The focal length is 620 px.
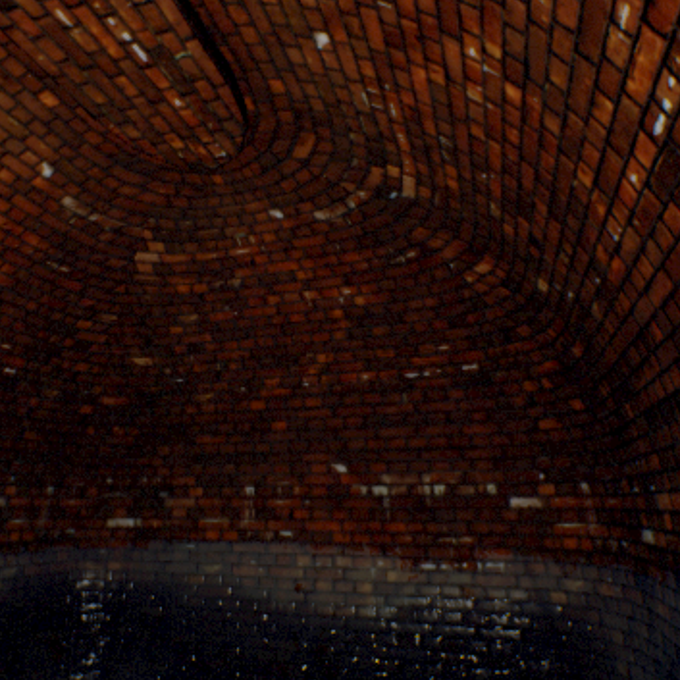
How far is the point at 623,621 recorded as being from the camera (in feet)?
13.8

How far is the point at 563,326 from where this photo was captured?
3.96 m

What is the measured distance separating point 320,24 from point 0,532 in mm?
4383

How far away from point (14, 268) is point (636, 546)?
14.4 feet

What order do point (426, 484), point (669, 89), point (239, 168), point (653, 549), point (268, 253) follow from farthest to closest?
point (426, 484) > point (268, 253) > point (239, 168) > point (653, 549) > point (669, 89)

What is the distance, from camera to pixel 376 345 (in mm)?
4966

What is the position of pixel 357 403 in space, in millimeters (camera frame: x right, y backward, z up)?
(111, -5109, -525)

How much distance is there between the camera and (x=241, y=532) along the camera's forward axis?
17.2 ft

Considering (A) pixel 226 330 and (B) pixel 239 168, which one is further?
(A) pixel 226 330

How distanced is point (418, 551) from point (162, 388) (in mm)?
2573

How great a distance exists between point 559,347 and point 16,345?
3915 mm

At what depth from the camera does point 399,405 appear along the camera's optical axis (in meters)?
5.04

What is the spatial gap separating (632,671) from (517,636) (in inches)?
29.8

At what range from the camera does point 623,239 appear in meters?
2.42

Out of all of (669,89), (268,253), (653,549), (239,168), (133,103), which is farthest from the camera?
(268,253)

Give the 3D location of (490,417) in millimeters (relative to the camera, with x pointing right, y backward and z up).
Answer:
(1107, -4885, -591)

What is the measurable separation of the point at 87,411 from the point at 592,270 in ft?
14.1

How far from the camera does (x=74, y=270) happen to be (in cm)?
449

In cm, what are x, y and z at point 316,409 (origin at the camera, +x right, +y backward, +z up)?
(-22, -518, -59)

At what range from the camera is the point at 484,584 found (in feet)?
15.6

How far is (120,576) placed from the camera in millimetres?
5357

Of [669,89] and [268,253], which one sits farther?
[268,253]

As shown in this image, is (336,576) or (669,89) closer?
(669,89)
